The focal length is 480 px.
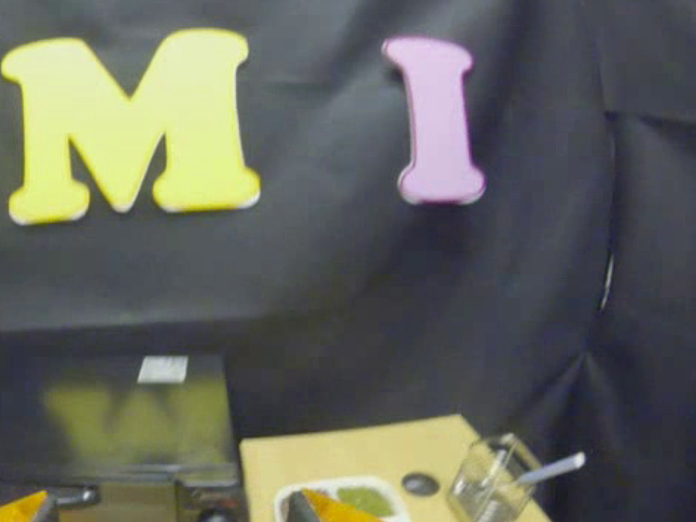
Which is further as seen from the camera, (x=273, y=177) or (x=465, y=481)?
(x=273, y=177)

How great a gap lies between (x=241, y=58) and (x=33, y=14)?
0.31m

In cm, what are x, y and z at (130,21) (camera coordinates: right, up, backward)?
(-26.3, 40.3, -54.1)

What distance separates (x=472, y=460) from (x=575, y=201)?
1.841 ft

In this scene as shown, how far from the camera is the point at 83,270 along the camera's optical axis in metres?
0.57

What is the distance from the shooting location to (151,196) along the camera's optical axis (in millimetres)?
598

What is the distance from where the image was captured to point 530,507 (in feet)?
1.75

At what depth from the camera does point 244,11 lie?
0.60 metres

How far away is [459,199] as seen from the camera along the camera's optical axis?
74.7cm

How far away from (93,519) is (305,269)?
0.48 meters

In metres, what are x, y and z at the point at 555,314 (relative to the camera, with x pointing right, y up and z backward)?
(0.411, -0.098, -0.847)

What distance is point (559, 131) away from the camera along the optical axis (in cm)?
78.5

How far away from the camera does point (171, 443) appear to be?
0.34m

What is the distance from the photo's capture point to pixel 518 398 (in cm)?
86.7

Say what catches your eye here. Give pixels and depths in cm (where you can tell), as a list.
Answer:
- white plate [347,497]
- black boxy toaster oven [108,487]: 27.5 cm

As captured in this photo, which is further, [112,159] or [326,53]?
[326,53]

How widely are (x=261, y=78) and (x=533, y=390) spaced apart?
0.79 m

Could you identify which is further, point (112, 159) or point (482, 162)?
point (482, 162)
